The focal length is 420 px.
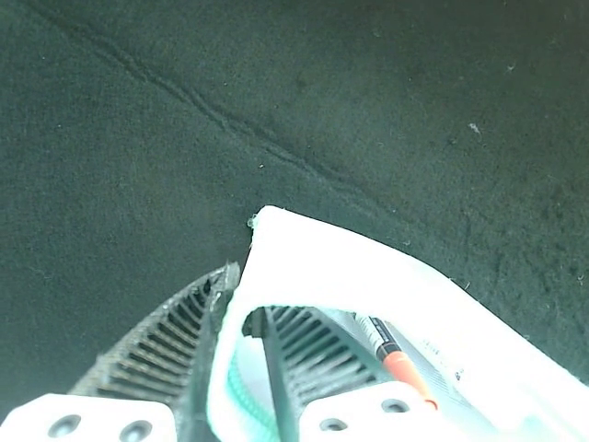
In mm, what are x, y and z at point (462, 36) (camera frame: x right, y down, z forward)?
(113, -114, 267)

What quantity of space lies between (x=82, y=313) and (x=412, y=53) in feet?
0.870

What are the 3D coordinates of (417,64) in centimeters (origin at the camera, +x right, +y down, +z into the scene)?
(8.5, -9.6, 26.8)

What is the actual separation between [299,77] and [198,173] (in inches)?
3.57

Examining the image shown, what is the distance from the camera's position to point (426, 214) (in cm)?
25.7

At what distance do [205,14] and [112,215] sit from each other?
0.484 feet

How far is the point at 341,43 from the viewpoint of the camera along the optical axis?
10.77 inches

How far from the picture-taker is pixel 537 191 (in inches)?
9.93

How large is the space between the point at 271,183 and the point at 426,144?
0.100 metres

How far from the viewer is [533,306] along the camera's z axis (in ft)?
0.805

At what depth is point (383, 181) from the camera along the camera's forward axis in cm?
26.1

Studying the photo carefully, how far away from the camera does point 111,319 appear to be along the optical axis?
26.1 centimetres

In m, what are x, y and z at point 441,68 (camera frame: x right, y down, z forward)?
(0.099, -0.093, 0.266)

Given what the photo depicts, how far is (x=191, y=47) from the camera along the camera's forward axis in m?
0.281

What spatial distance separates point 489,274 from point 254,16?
0.222 metres

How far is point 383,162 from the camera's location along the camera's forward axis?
10.34 inches

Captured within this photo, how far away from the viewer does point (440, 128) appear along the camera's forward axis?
26.2 centimetres

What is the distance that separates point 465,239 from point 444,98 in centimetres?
8.9
